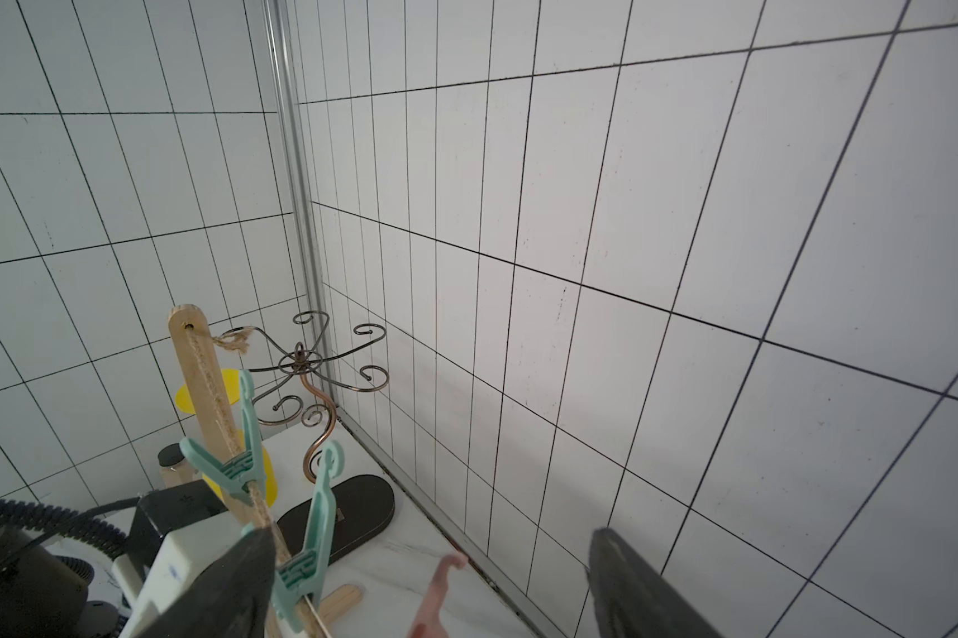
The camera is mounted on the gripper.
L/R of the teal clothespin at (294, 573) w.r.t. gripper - left
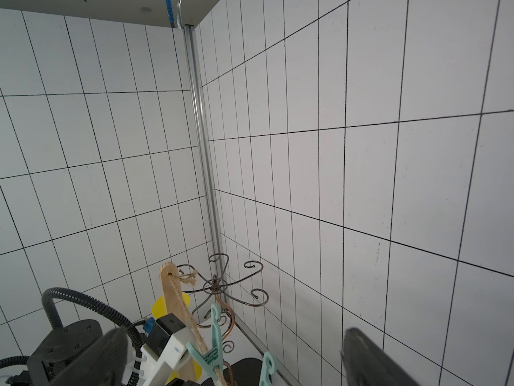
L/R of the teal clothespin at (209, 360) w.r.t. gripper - left
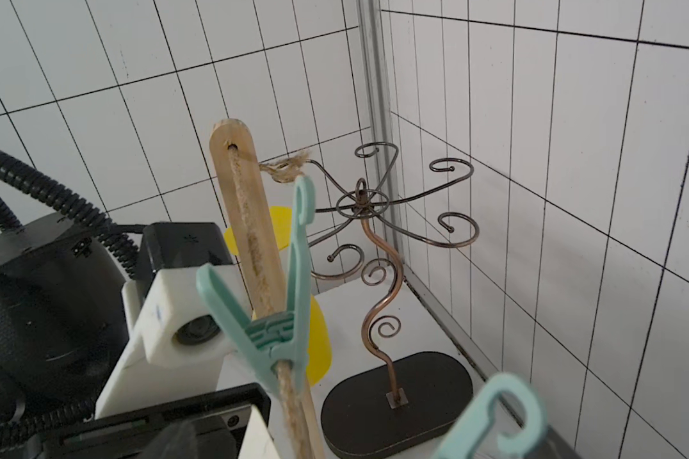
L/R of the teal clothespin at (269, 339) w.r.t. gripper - left
